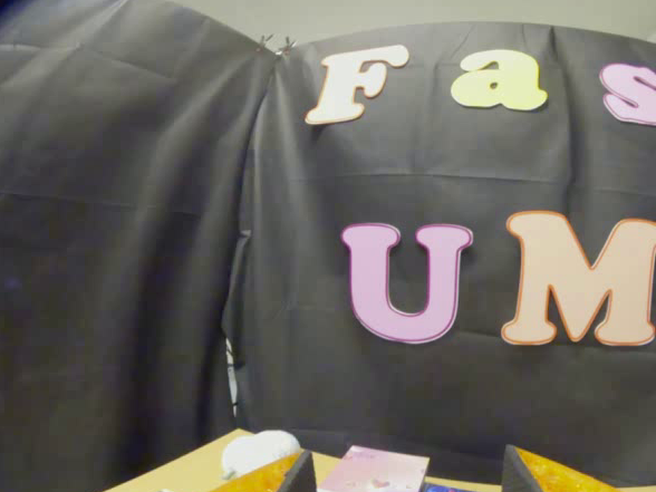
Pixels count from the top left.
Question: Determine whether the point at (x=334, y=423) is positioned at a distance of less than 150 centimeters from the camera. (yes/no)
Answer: Yes.

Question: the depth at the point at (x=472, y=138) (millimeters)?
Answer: 807 millimeters.

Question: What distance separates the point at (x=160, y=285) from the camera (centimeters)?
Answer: 84.9 centimeters.

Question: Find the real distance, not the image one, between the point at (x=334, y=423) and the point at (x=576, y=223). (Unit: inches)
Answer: 32.2 inches.

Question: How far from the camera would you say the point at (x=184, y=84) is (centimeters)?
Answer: 92.3 centimeters.

